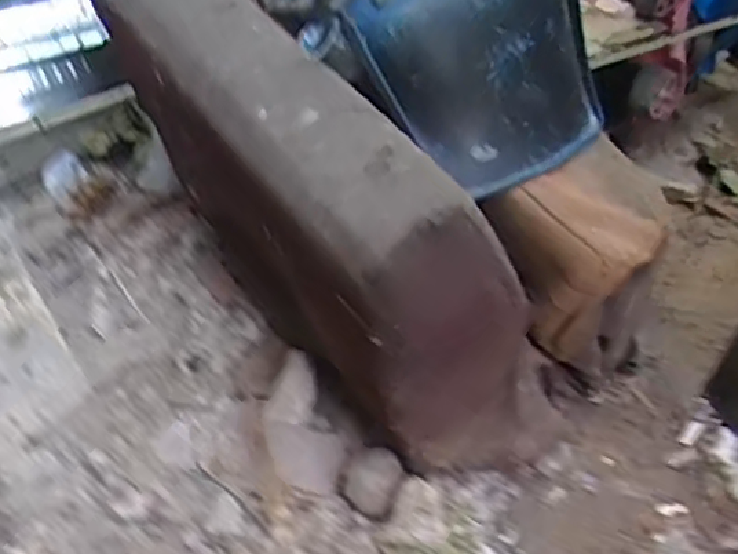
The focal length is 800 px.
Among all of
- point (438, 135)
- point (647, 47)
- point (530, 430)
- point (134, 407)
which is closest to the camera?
point (438, 135)

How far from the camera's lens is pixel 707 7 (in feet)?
5.94

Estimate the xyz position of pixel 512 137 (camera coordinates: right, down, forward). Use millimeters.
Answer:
(218, -212, 1209)

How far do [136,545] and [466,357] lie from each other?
66.9cm

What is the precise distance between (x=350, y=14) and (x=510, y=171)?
0.34 meters

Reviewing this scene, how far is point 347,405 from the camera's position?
59.44 inches

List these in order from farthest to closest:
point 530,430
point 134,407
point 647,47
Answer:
point 647,47 > point 134,407 > point 530,430

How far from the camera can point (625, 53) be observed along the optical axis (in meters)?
1.70

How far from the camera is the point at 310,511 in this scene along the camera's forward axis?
4.610 feet

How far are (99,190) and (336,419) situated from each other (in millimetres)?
797

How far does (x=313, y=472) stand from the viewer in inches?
56.79

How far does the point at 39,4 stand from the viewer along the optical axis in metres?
1.72

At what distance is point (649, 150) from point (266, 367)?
976mm

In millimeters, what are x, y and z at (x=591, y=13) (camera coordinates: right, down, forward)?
(483, -573, 1736)

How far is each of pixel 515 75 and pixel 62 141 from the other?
46.19 inches

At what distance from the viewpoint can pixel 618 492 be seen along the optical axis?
1445 millimetres

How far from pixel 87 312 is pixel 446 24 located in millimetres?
956

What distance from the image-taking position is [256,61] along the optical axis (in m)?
1.14

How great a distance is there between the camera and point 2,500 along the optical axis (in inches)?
55.06

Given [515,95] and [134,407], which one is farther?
[134,407]

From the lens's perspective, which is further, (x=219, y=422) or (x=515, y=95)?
(x=219, y=422)

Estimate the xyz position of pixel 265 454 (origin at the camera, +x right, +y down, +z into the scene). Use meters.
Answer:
(-0.193, 0.328, 1.479)
